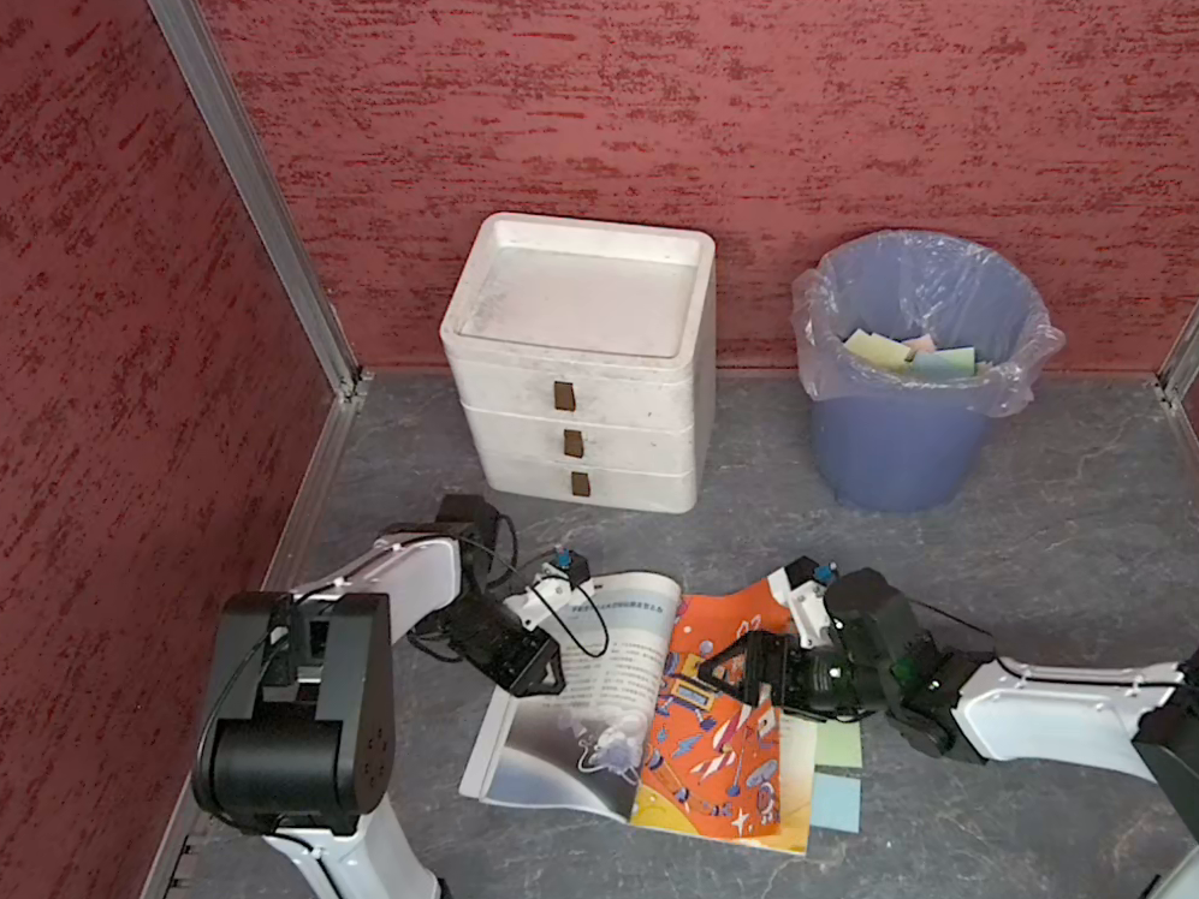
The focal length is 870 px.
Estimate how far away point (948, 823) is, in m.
0.850
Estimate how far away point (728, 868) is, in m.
0.829
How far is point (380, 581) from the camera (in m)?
0.581
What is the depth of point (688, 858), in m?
0.830
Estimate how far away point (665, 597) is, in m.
0.979
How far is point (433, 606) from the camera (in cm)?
67.0
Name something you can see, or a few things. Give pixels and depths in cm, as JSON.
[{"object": "blue plastic trash bin", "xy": [909, 385], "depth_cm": 84.5}, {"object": "white three-drawer storage box", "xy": [587, 373], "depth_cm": 90.8}]
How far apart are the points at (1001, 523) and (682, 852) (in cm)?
54.0
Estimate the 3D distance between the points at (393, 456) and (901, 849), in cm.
77.7
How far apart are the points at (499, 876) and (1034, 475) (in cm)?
78.3
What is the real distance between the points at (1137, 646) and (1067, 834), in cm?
23.9
